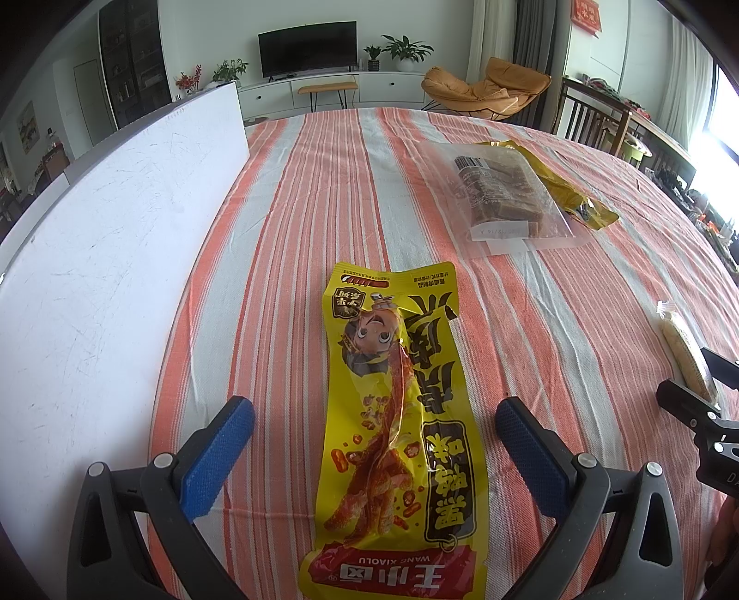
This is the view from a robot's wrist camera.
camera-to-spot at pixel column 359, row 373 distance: 4.4 in
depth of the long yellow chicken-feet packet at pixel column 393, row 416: 3.8 in
